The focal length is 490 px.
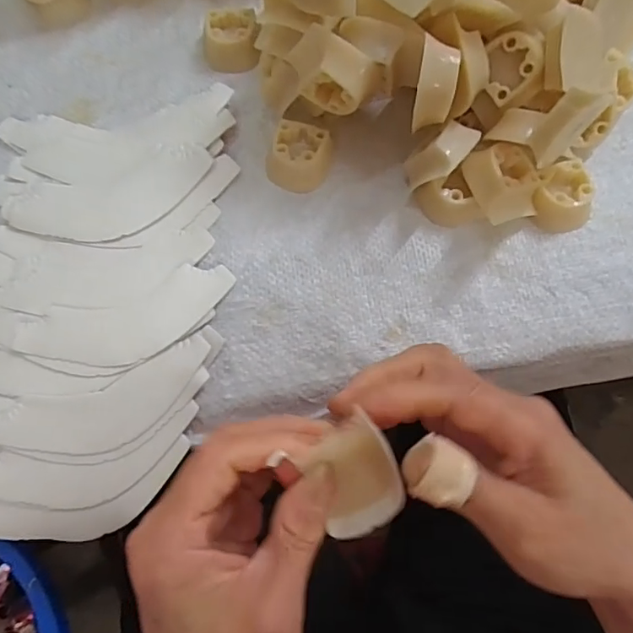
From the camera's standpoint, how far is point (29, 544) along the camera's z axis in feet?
1.082

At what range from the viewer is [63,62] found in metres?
0.316

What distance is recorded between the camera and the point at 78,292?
0.885 ft

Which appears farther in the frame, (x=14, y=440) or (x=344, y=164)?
(x=344, y=164)

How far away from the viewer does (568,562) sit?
17.3 centimetres

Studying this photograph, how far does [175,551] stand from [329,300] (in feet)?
0.495

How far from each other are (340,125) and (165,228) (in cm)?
12.4

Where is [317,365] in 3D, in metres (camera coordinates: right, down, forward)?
(0.001, 0.026, 0.267)

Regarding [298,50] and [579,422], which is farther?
[579,422]

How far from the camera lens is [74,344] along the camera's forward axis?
260mm

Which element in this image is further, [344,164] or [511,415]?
[344,164]

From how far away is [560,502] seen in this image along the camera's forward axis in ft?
0.574

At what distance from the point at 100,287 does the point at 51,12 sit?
20.5 centimetres

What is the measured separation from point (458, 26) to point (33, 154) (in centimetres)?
25.2

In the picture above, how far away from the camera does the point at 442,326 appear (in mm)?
271

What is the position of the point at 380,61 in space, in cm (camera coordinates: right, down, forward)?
(3.1, -12.5, 23.7)

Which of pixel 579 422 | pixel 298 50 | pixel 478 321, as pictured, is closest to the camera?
pixel 298 50

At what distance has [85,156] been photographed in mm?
291

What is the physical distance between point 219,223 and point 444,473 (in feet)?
0.609

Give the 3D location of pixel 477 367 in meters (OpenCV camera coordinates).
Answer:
(0.088, 0.028, 0.269)

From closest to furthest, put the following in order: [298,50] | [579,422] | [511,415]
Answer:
[511,415] < [298,50] < [579,422]

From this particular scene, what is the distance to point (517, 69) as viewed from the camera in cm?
25.5

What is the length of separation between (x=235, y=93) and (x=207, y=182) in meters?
0.066
